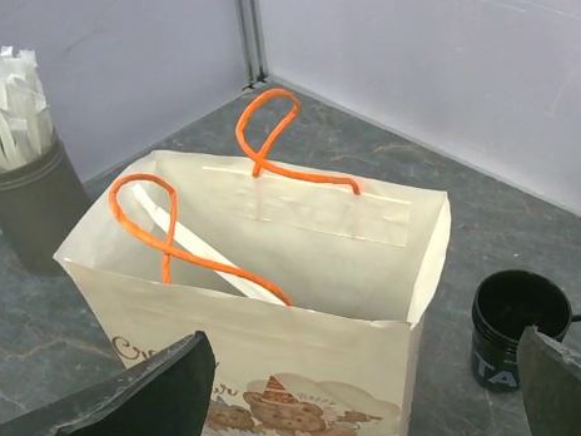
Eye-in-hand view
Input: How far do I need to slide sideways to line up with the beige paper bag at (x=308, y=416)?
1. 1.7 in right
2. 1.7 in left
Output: 2. 1.7 in left
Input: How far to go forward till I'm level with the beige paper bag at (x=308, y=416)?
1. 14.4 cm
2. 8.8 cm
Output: 2. 8.8 cm
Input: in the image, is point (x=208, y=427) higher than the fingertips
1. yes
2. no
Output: 2. no
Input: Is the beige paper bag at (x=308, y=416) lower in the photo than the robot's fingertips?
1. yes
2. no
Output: 1. yes
